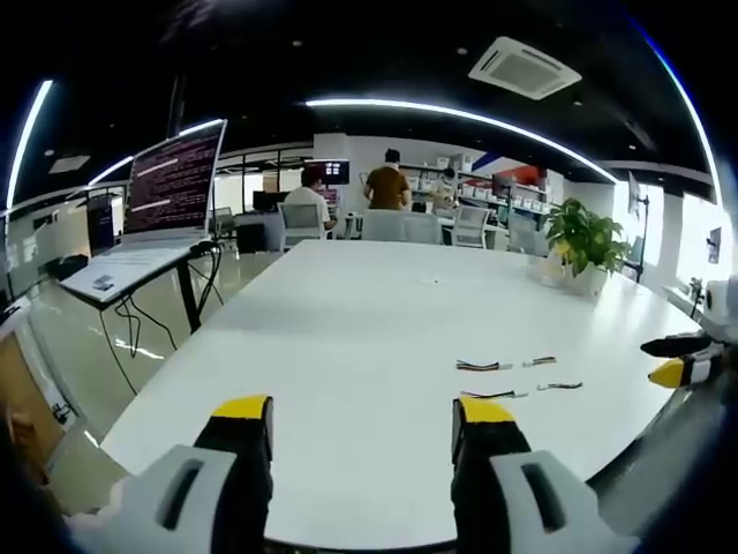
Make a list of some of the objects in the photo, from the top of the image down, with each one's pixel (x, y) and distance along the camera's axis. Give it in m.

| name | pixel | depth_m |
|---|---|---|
| wall-mounted monitor | [334, 172] | 3.149 |
| gray office chair | [301, 222] | 2.347 |
| gray office chair | [223, 223] | 4.785 |
| gray office chair | [378, 225] | 1.371 |
| gray office chair | [468, 229] | 2.897 |
| black trash bin | [250, 238] | 4.115 |

